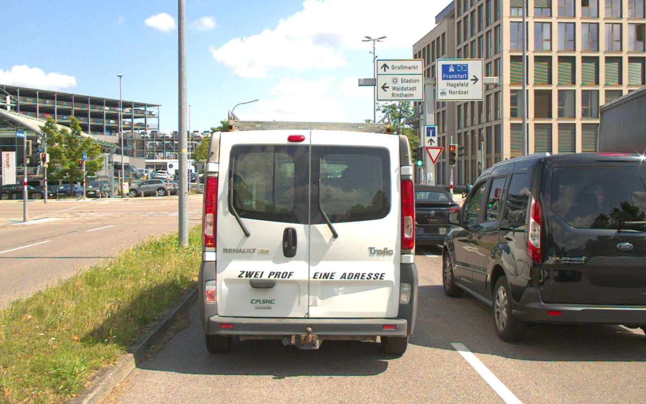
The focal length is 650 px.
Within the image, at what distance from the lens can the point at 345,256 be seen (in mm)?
5252

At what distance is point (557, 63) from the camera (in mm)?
71071

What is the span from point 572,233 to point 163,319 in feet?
13.4

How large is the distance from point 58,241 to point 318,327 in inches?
572

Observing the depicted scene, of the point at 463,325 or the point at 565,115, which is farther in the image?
the point at 565,115

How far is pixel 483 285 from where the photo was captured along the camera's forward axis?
7633 millimetres

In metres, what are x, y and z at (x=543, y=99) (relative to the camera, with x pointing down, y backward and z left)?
(-10.68, -71.20, -24.20)

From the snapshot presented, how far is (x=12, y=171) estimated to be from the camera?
6157cm

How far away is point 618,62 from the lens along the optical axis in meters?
72.1

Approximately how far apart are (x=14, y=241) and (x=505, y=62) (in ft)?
202

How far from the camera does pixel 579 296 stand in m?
5.77

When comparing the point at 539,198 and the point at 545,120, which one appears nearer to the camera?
the point at 539,198

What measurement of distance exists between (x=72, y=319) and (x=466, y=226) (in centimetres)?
495

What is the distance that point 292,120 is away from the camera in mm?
5402

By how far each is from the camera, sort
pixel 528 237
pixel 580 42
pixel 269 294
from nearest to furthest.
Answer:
pixel 269 294 < pixel 528 237 < pixel 580 42

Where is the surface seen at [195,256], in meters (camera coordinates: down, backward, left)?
(0.86, -10.67, 2.10)

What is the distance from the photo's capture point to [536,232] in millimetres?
5954

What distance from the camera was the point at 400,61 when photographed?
2841 cm

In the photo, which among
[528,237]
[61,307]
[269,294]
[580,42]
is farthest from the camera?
[580,42]

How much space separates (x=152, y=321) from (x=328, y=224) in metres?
2.36

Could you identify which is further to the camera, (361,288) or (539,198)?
(539,198)

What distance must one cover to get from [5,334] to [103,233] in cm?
1465

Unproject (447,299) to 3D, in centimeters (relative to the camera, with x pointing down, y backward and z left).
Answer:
(126, -886, -168)
